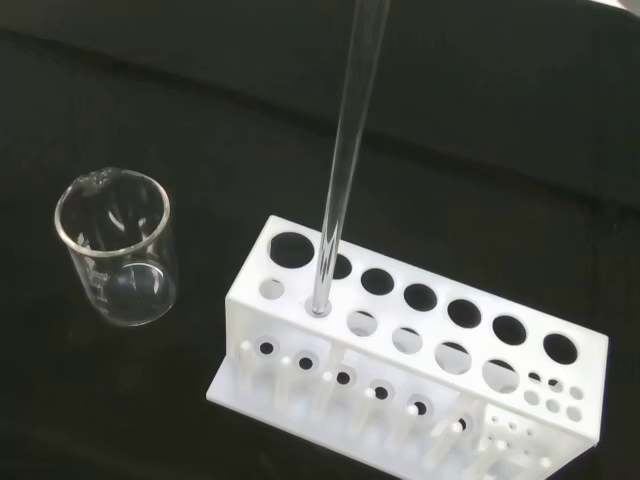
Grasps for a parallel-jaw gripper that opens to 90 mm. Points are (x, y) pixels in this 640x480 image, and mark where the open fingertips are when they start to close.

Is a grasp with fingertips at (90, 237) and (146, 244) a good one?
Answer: No

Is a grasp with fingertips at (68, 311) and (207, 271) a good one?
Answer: No

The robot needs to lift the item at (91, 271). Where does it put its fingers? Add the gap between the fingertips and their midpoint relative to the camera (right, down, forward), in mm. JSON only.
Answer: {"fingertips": [[47, 252], [188, 222]], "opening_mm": 90, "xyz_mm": [-135, -3, 408]}

